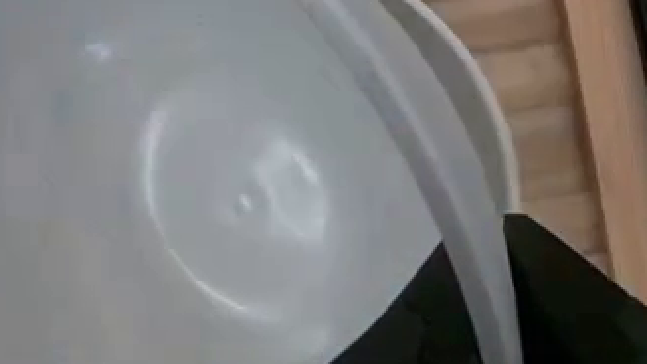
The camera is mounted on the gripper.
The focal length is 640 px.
From where the camera is, is the surface at [99, 76] the more distant one compared to the surface at [406, 208]?
=> Yes.
How long would a straight line from the surface at [113, 99] to the surface at [258, 153] be (centimeters)? Number only.
=> 3.5
Going by depth from the camera, is the surface at [372, 266] the nearer one relative to the surface at [630, 236]?
=> Yes.
Please report the distance between the lens and the surface at [258, 153]. Use centimeters. Number only.
=> 14.6
